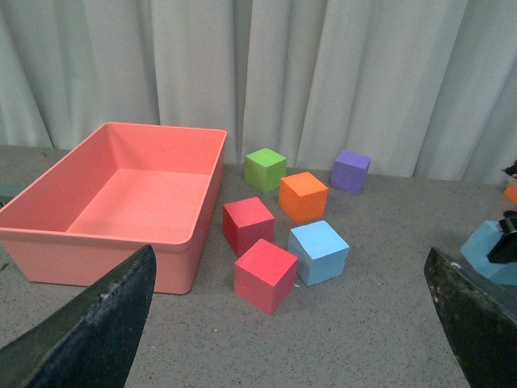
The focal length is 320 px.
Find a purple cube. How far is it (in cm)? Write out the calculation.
Pixel: (350, 165)
Opposite edges: (344, 190), (355, 152)
Span in pixels = sqrt((355 - 344)^2 + (190 - 152)^2) = 40 px
True span ≈ 8.0 cm
Distance = focal length * true span / span in pixels = 320 * 8.0 / 40 = 64.0 cm
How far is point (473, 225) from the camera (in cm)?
59.1
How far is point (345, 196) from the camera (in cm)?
64.8
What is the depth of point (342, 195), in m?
0.650
